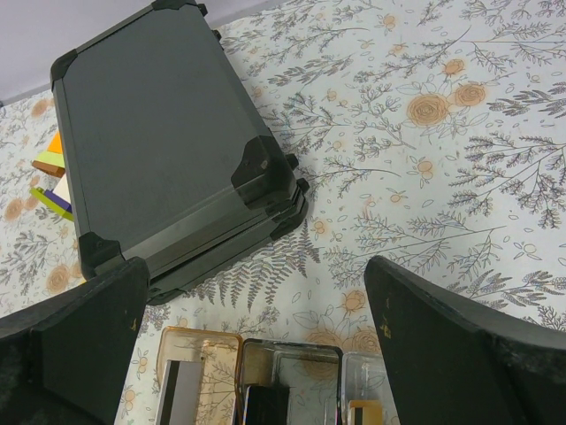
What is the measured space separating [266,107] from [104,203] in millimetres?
229

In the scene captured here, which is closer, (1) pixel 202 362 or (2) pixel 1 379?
(2) pixel 1 379

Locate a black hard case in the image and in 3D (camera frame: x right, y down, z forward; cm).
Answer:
(163, 133), at (-11.8, -7.8, 37.0)

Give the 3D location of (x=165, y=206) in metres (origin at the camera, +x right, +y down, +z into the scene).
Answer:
(-0.103, -0.005, 0.330)

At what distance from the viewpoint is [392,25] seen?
0.46m

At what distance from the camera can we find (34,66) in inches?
26.50

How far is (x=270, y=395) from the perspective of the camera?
12.30 inches

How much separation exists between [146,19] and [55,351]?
48.0 centimetres

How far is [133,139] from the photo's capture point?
1.238 ft

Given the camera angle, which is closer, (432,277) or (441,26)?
(432,277)

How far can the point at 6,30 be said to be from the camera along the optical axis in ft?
1.96

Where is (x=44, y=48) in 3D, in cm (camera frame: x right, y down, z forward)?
(-41.3, -28.5, 63.5)

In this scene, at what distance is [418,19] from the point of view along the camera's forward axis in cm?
45.1

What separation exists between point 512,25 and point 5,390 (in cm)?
49.8

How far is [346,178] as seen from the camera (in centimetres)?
40.4

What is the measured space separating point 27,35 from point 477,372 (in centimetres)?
78.0

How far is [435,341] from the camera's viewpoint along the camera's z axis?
9.2cm

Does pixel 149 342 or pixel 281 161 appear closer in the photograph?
pixel 281 161
